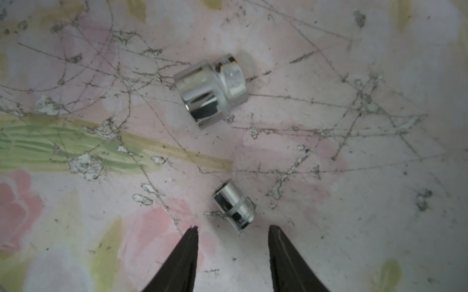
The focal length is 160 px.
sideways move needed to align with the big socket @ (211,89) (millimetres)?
left by 11 mm
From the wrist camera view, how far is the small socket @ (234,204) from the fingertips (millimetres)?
17 mm
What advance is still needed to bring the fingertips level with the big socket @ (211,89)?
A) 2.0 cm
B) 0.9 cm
A) 2.0 cm
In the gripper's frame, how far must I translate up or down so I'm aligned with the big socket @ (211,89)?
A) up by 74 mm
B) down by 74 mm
A) up by 74 mm
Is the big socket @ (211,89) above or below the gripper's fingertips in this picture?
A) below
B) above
B) above
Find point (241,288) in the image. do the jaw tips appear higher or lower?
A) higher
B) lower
A) higher
